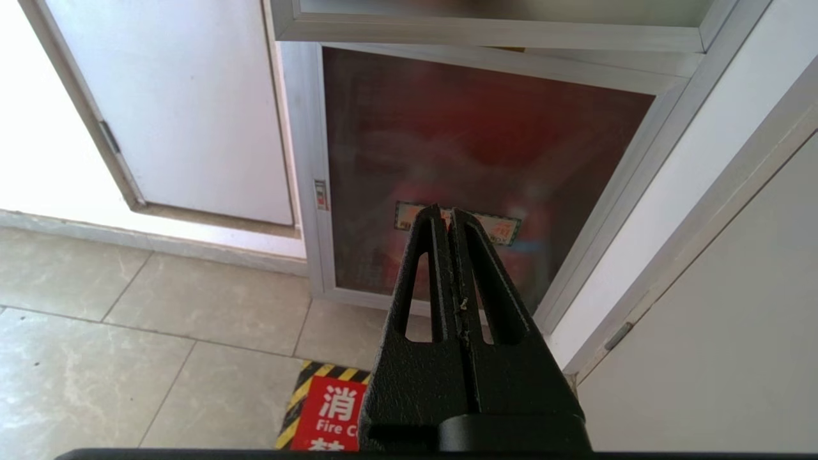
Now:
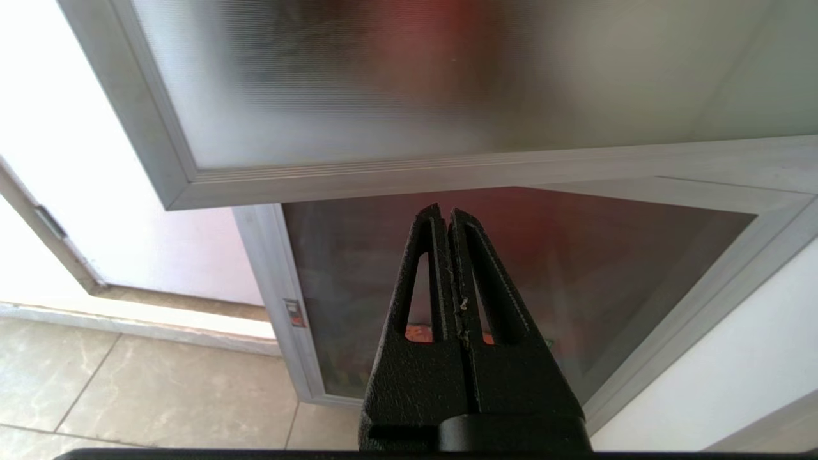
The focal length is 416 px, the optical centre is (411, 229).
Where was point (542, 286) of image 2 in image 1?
[512, 162]
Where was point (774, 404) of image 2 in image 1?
[667, 233]
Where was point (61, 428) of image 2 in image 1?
[107, 319]
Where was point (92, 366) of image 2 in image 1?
[130, 275]
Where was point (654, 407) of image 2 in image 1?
[598, 279]
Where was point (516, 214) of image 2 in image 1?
[493, 95]
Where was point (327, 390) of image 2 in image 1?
[338, 282]
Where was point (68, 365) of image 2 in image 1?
[108, 273]
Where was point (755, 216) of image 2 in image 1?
[654, 96]
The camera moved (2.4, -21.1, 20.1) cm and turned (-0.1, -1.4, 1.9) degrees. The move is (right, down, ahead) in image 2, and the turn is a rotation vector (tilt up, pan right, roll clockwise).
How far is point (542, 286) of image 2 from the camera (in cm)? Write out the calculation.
Match in image 1: (512, 162)
Lens distortion: small
Corrected for the turn = (512, 162) rotated by (0.1, 1.4, -1.9) degrees = (521, 157)
Shift in y = 157 - 286 = -129 px
Pixels from centre = 157 - 229 = -72 px
Depth = (focal length × move down - pixels from centre × move ahead) / shift = (416 × (-21.1) - (-72) × 20.1) / (-129) = (-8777.6 - (-1447.2)) / (-129) = -7330.4 / (-129) = 56.8 cm
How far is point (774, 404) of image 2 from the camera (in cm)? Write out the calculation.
Match in image 1: (667, 233)
Lens distortion: small
Corrected for the turn = (667, 233) rotated by (0.1, 1.4, -1.9) degrees = (681, 224)
Shift in y = 224 - 404 = -180 px
Pixels from centre = 224 - 229 = -5 px
Depth = (focal length × move down - pixels from centre × move ahead) / shift = (416 × (-21.1) - (-5) × 20.1) / (-180) = (-8777.6 - (-100.5)) / (-180) = -8677.1 / (-180) = 48.2 cm
